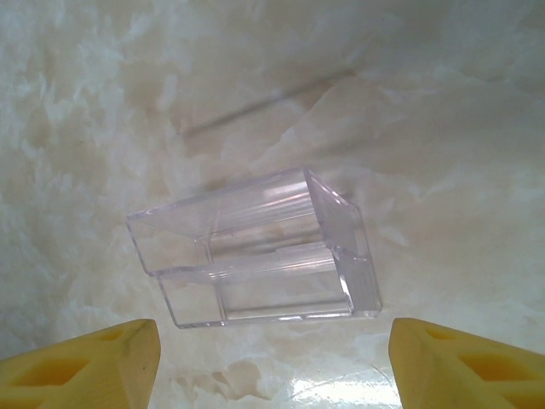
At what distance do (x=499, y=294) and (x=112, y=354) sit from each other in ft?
0.549

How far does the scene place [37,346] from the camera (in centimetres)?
33.0

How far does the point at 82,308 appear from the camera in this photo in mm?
295

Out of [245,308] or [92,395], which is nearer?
[92,395]

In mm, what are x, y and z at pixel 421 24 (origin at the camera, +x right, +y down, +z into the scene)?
(73, -90, 162)

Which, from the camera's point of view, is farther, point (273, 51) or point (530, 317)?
point (273, 51)

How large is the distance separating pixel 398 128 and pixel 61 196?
281 mm

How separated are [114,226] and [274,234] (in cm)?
14.2

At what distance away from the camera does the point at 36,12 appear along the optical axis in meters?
0.287

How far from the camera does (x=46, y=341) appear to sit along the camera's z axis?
1.059 ft

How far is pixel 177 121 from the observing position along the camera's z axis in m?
0.231

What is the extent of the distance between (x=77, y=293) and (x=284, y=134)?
0.779 feet

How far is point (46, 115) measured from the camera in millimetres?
293

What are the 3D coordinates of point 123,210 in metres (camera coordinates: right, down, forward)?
(-0.117, 0.002, 0.262)

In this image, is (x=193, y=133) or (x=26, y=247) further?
(x=26, y=247)

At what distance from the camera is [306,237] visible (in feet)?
0.650

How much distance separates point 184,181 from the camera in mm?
234
